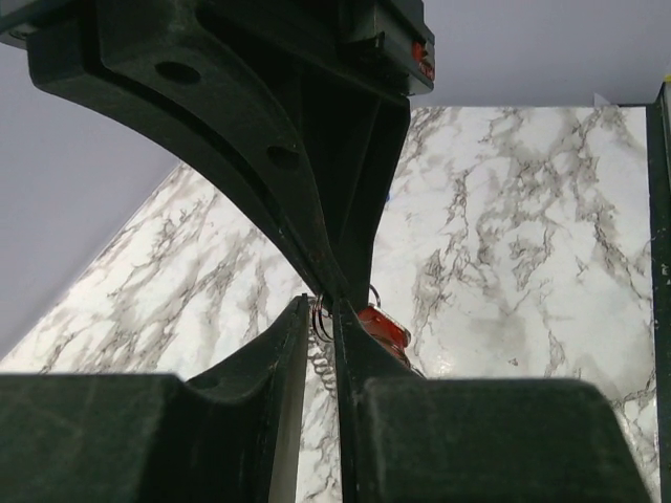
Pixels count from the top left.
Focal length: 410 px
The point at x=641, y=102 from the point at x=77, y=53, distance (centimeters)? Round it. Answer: approximately 75 centimeters
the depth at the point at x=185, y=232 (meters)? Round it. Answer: approximately 0.62 meters
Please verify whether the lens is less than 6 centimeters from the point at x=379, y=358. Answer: no
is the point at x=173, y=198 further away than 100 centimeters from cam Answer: no
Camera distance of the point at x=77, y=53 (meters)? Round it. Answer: approximately 0.08 meters
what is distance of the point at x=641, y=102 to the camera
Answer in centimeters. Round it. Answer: approximately 60 centimeters
